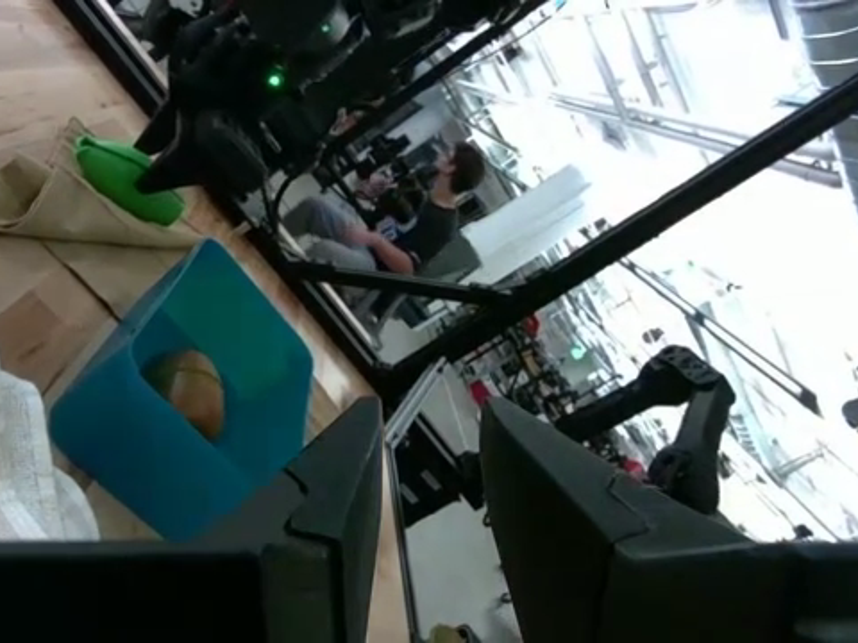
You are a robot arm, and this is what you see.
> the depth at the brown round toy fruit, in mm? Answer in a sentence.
The camera is separated from the brown round toy fruit by 331 millimeters.
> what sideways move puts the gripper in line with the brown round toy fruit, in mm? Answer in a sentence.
The left/right displacement of the brown round toy fruit relative to the tool tip is 128 millimeters to the left.
